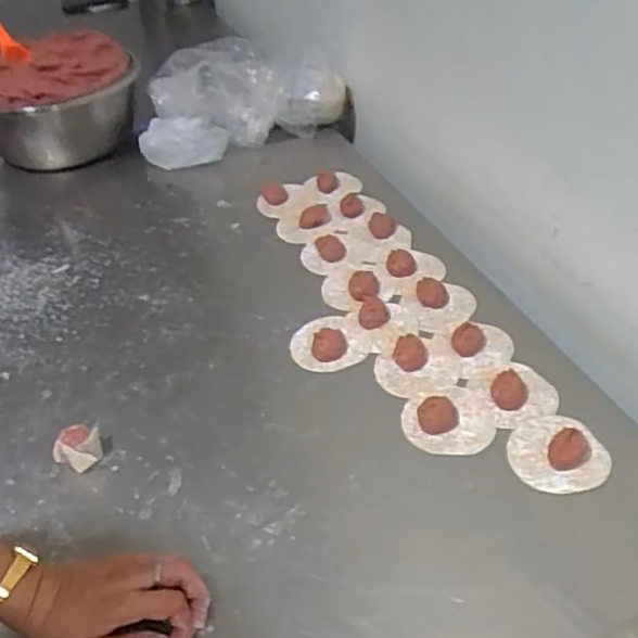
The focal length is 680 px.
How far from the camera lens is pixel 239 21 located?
1735 millimetres

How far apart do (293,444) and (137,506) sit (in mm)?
150

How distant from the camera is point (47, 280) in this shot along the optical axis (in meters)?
0.870

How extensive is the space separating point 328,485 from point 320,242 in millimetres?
368

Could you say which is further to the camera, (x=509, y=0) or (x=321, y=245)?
(x=509, y=0)

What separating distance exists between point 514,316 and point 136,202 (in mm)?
591

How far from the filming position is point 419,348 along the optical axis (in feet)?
2.319

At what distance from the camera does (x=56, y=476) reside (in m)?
0.630

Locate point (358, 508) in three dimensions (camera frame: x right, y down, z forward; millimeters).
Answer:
(34, 162, 581)

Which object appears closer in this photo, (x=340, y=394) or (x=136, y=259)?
(x=340, y=394)

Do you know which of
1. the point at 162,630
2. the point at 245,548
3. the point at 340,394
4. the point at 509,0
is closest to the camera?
the point at 162,630

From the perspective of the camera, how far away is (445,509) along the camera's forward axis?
57.3 cm

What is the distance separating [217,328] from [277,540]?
0.941 feet

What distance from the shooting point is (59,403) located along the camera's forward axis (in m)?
0.702

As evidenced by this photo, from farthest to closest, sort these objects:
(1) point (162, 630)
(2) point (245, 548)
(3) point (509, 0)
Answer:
1. (3) point (509, 0)
2. (2) point (245, 548)
3. (1) point (162, 630)

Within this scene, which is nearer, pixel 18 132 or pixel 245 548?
pixel 245 548

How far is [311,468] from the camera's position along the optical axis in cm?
61.6

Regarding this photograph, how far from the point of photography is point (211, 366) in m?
0.729

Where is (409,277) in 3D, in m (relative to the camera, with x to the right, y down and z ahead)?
(0.107, -0.049, 0.805)

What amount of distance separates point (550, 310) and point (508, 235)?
125mm

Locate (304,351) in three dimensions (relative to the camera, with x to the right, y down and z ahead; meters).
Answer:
(-0.016, 0.034, 0.732)

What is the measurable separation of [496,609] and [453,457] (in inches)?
5.72

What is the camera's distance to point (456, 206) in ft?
2.978
